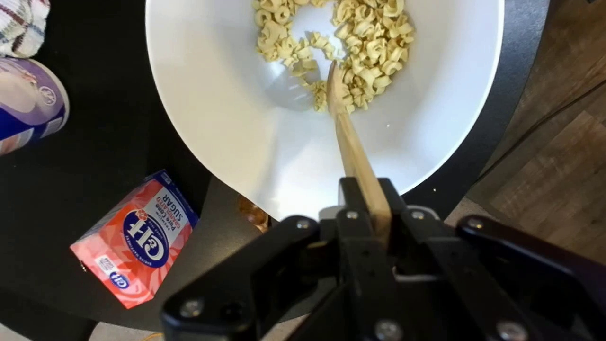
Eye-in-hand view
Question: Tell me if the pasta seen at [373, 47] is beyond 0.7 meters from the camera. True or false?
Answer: False

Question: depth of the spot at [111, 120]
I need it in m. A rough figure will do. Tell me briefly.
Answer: About 0.49 meters from the camera.

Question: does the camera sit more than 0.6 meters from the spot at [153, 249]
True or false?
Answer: False

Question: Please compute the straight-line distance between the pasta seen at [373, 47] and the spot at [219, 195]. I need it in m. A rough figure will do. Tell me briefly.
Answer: Somewhere around 0.31 meters.

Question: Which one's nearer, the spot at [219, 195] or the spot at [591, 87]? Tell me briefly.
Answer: the spot at [219, 195]

